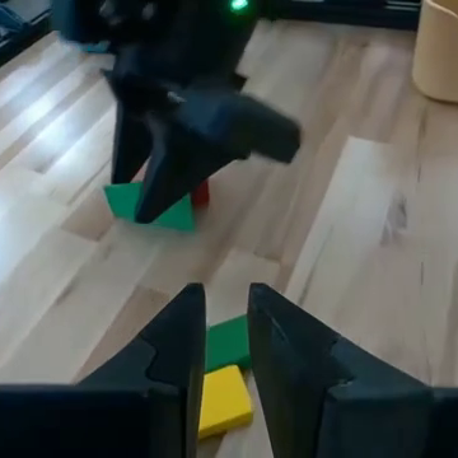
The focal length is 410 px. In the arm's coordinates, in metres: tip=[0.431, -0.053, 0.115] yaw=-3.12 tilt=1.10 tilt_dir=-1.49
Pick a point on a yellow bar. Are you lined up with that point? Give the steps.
Yellow bar: at (222, 397)
Going straight down, the gripper lands at: (240, 443)
Gap right in the picture ≈ -0.007 m
Gap up in the picture ≈ 0.017 m
Picture right, in the arm's axes = (cos(yaw), sin(yaw)) = (cos(-3.12), sin(-3.12)) = (-1.000, -0.022)
Picture up, in the arm's axes = (-sin(yaw), cos(yaw)) = (0.022, -1.000)
Move = gap right × picture right + gap up × picture up = -0.007 × (-1.000, -0.022) + 0.017 × (0.022, -1.000) = (0.007, -0.017) m
New position = tip + move = (0.431, -0.053) + (0.007, -0.017) = (0.438, -0.070) m
Length of the move = √(0.007² + (-0.017)²) = 0.018 m
Lined up (within 0.02 m)? 0.018 < 0.02, so yes
